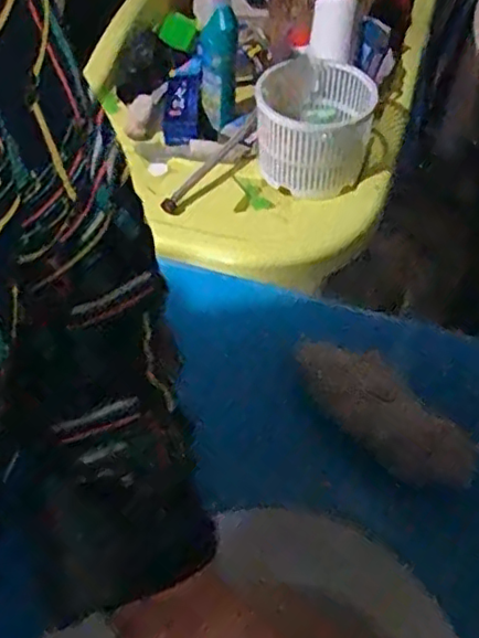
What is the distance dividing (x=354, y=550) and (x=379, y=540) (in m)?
0.02

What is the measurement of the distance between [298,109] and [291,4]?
0.721ft

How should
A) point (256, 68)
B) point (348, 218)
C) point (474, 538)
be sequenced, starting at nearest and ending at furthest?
point (474, 538), point (348, 218), point (256, 68)

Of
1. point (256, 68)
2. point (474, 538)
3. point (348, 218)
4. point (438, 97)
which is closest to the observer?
point (474, 538)

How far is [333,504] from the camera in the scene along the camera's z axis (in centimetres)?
52.6

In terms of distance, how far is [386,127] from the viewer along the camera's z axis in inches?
45.74

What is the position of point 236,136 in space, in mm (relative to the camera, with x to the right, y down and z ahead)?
(-4, -303, 1111)

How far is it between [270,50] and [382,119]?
10.54 inches

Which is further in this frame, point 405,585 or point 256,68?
point 256,68

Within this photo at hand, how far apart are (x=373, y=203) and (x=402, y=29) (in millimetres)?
595

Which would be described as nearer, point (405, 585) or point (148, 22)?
point (405, 585)

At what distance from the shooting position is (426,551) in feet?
1.63

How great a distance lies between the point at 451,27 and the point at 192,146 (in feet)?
2.23

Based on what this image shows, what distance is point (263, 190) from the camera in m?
1.09

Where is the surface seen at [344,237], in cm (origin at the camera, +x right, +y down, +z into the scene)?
(16.9, -13.0, 106.9)

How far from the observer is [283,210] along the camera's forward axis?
1081 mm

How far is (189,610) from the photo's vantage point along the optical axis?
53.4 centimetres

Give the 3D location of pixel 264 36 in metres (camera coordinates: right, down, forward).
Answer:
(0.048, -0.542, 1.277)

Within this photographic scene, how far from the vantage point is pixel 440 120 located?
1.49 m

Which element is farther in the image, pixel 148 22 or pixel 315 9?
pixel 148 22

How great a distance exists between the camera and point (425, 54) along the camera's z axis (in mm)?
1443

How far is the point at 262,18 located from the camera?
1287mm
